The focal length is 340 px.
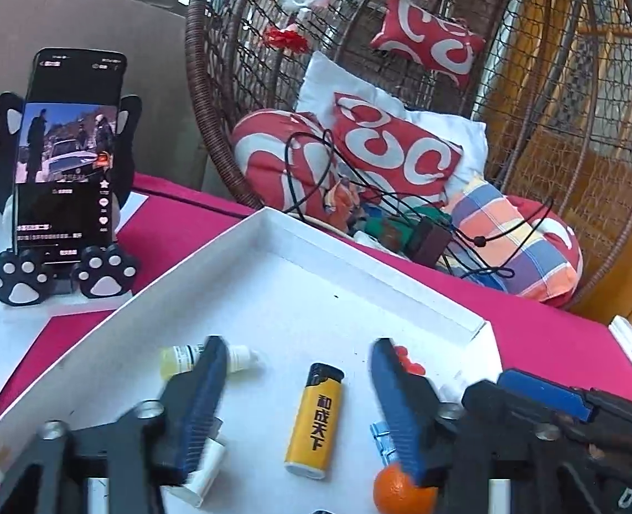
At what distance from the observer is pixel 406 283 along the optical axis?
0.315 meters

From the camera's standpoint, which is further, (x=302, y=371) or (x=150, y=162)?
(x=150, y=162)

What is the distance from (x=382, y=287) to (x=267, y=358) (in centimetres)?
14.3

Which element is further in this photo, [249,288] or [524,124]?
[524,124]

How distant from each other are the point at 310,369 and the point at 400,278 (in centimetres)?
13.9

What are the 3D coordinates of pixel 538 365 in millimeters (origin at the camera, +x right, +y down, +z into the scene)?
(281, 133, 345)

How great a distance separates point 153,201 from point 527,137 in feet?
3.265

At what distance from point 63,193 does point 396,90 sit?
986 mm

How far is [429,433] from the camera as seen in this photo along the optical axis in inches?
2.79

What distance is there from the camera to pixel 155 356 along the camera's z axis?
0.607 feet

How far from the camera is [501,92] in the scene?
88.7 centimetres

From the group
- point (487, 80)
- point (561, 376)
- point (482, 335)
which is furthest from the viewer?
point (487, 80)

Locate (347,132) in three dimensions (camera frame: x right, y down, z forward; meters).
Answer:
(0.074, -0.285, 0.747)

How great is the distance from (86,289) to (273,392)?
13.7cm

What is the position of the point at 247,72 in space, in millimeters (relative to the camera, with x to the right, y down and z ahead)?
(-133, -369, 602)

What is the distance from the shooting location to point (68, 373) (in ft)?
0.400

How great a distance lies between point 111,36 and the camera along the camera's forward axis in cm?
38.4

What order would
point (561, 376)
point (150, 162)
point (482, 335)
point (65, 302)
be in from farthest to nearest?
point (150, 162) > point (561, 376) > point (482, 335) > point (65, 302)

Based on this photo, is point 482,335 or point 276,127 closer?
point 482,335

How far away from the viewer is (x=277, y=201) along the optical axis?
0.410m

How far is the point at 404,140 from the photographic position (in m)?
0.805

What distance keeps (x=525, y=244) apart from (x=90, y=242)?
66.0 cm

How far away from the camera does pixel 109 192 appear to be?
19.5 centimetres
